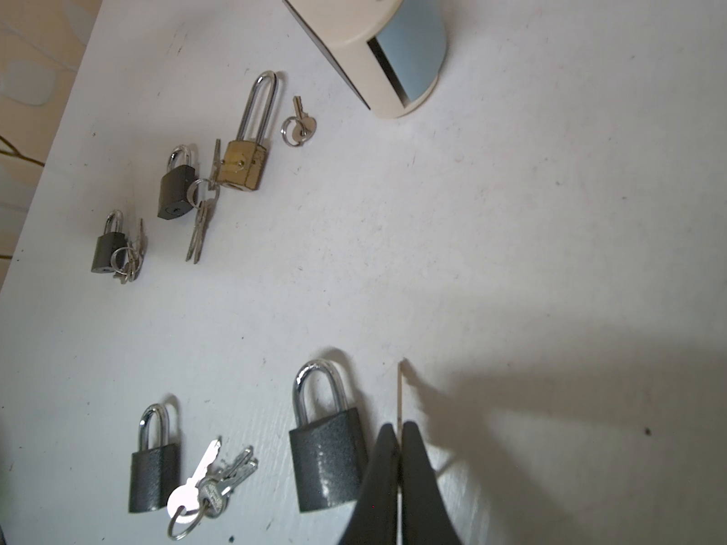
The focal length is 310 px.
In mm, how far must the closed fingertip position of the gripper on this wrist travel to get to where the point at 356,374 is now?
40

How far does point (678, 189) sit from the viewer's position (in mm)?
79

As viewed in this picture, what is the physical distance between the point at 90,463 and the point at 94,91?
41.6cm

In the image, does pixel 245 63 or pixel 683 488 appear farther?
pixel 245 63

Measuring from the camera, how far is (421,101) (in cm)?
13.5

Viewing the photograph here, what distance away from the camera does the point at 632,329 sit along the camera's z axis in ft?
0.266

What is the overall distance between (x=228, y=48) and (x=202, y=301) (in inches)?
7.46

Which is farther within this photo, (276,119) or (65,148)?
(65,148)

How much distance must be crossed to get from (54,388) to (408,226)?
1.173 feet

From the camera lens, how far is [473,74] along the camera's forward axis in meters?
0.125

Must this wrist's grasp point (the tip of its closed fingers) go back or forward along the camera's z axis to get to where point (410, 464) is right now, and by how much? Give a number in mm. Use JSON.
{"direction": "back", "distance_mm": 20}

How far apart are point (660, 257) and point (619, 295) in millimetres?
15

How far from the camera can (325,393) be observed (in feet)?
0.458

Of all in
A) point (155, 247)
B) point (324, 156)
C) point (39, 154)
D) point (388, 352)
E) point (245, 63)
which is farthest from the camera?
point (39, 154)

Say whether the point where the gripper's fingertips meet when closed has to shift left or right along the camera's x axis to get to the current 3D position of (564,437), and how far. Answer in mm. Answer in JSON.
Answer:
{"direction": "right", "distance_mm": 50}

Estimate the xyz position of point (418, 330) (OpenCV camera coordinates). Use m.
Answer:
(0.022, 0.021, 0.120)

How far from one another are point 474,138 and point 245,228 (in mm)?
141

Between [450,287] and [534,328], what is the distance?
0.032 m

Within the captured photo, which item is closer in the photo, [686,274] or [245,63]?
[686,274]

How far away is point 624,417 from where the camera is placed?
0.079 metres

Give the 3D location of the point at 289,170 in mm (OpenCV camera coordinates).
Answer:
(-41, -56, 182)

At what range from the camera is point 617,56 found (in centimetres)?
9.4

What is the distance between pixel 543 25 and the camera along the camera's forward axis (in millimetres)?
111

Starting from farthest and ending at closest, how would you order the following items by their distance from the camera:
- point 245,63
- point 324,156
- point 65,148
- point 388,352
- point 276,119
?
point 65,148
point 245,63
point 276,119
point 324,156
point 388,352

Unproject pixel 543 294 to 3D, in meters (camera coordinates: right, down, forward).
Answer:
(0.061, 0.007, 0.096)

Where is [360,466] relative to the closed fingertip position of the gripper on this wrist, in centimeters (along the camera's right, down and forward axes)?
(-1.1, 1.9, 2.0)

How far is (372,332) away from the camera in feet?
0.431
